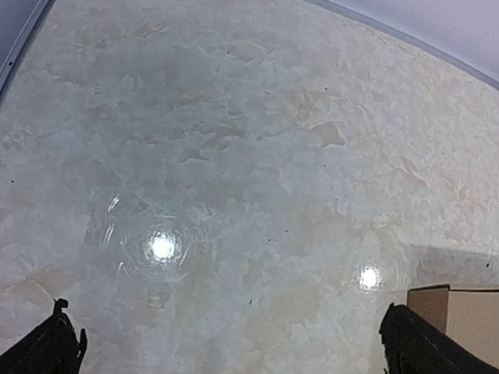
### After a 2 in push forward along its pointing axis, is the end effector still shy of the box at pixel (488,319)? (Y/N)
Y.

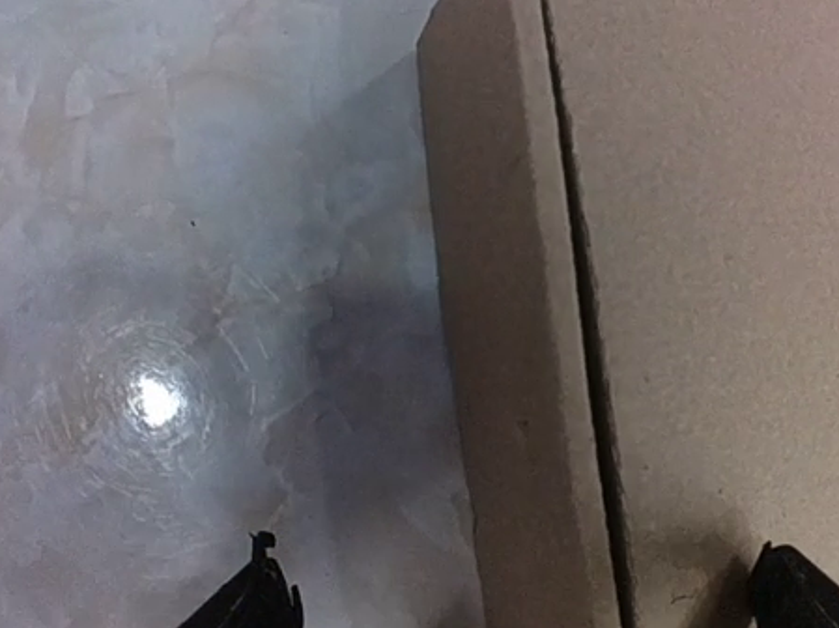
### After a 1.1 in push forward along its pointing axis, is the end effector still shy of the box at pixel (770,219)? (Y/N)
Y.

